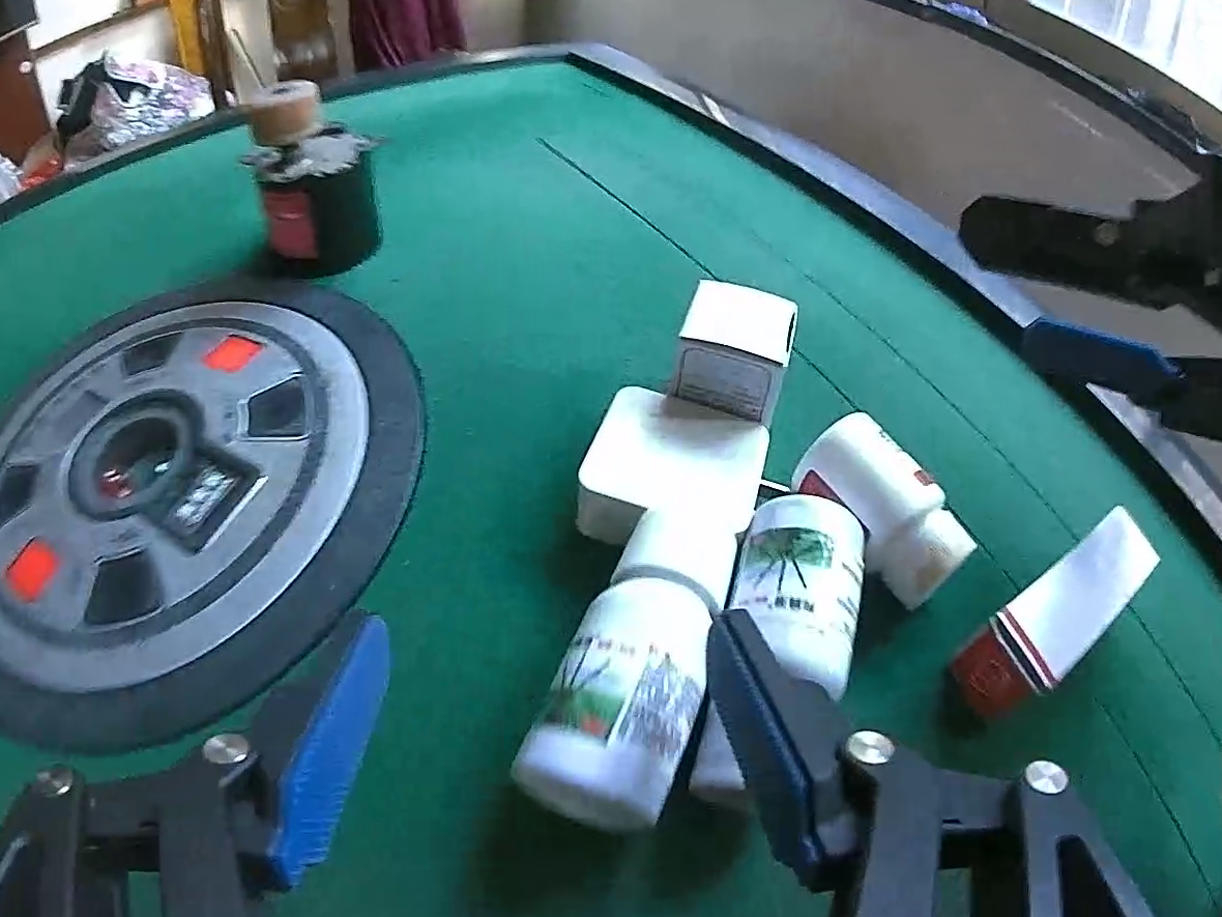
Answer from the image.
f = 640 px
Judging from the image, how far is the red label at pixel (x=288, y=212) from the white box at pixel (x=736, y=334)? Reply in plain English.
Looks like 20.7 cm.
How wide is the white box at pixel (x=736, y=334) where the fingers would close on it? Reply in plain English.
Around 3.3 cm, I'd say.
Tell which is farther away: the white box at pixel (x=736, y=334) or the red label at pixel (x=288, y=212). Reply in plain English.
I think the red label.
